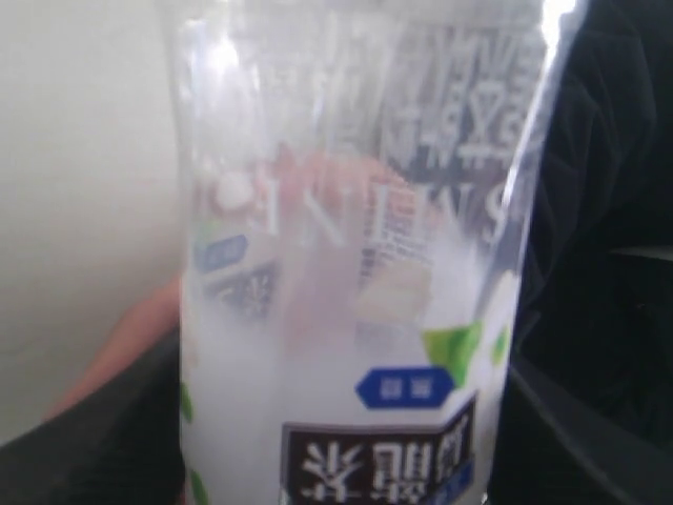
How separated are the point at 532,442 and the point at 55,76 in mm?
183

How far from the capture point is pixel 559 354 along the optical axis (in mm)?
551

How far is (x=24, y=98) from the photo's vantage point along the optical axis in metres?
0.174

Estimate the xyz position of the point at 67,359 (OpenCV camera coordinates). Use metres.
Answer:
(-0.098, 0.048, 0.193)

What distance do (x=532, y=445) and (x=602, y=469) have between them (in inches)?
0.43

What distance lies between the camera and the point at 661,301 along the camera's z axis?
491 millimetres

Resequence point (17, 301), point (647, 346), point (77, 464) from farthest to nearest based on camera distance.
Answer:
point (647, 346) > point (17, 301) > point (77, 464)

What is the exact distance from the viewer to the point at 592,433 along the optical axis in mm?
77

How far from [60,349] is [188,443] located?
13.4 centimetres

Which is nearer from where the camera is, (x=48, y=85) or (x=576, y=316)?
(x=48, y=85)

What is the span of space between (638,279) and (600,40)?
0.253m

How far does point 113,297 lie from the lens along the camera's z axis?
20.4 cm

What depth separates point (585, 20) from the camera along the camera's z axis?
363 mm

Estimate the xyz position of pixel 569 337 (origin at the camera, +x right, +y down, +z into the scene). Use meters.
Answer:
(0.243, 0.112, 0.541)

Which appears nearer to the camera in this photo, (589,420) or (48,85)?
(589,420)

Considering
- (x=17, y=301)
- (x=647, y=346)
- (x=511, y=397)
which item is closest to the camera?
(x=511, y=397)

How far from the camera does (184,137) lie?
0.218m

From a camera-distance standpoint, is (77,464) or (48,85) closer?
(77,464)

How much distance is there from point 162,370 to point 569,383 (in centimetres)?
54.8

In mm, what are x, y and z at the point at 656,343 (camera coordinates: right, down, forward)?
(305, 108, 496)

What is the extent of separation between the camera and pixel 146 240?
21.3 centimetres

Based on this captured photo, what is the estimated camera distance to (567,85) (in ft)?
1.131

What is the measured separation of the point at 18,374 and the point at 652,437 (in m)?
0.524
